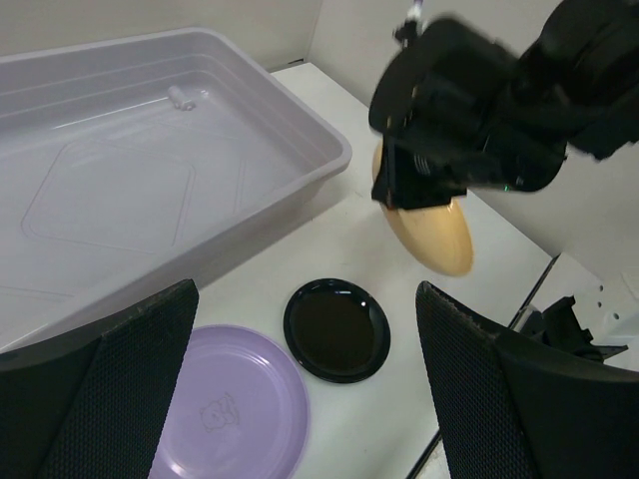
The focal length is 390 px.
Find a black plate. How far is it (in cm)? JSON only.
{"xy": [335, 326], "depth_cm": 53.2}
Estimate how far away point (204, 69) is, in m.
0.729
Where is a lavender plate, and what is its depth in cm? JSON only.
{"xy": [238, 419], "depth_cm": 43.5}
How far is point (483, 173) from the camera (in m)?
0.250
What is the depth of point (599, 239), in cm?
71.4
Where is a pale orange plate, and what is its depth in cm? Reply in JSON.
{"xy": [433, 234], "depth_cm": 47.9}
